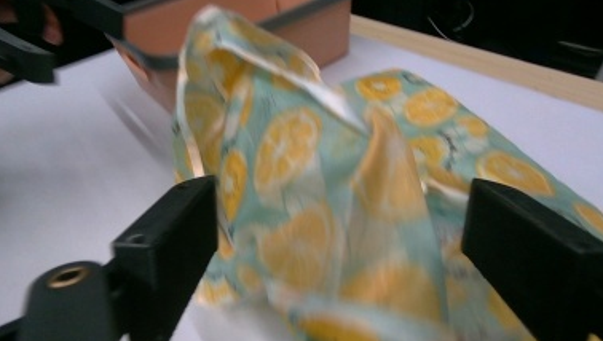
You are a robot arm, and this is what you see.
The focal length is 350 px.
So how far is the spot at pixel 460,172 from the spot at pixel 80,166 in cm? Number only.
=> 36.5
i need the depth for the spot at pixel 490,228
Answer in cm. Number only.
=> 8.7
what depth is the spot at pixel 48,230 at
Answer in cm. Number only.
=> 30.4
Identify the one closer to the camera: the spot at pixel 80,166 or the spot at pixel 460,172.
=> spot at pixel 460,172
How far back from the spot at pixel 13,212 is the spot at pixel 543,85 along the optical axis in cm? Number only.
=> 7.0
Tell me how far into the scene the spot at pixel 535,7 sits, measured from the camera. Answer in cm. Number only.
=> 134.5
